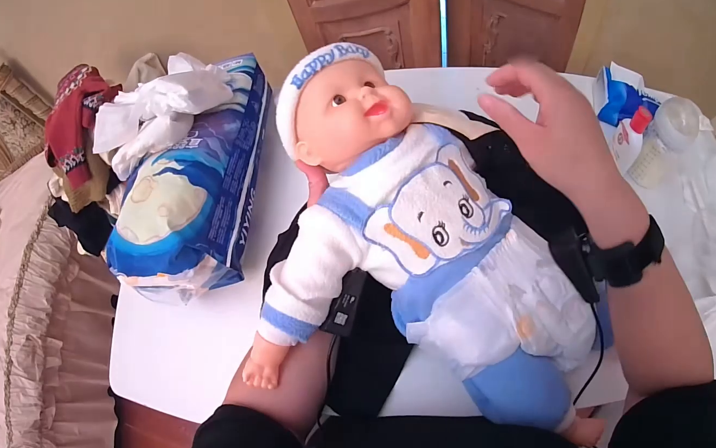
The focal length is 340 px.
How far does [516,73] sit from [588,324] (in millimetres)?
245

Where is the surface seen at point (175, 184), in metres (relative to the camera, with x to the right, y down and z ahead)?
(-0.214, -0.050, 0.350)

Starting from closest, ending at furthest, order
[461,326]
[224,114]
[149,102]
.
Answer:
[461,326], [149,102], [224,114]

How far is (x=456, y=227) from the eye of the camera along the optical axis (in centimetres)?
28.8

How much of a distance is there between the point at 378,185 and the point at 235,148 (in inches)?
9.34

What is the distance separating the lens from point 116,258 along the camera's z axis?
31.3 cm

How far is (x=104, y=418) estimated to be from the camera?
3.266 ft

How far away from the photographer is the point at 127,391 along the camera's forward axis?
406 mm

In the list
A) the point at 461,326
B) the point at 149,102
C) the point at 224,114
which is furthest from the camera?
the point at 224,114

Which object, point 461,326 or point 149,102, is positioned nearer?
point 461,326

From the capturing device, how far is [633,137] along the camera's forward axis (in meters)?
0.324

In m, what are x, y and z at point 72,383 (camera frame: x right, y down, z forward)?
(-1.224, 0.634, 0.896)

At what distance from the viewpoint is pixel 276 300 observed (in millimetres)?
280

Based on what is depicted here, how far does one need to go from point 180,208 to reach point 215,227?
2.05 inches

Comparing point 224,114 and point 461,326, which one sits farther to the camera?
point 224,114

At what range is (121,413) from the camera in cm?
108.0

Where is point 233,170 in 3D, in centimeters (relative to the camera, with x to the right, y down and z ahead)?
(-16.3, -7.3, 41.6)

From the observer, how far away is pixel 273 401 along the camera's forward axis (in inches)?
11.08

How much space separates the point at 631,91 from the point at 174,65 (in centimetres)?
75.7

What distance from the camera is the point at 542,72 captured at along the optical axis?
214 mm

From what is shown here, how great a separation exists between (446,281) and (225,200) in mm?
280

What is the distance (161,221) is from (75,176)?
641 mm
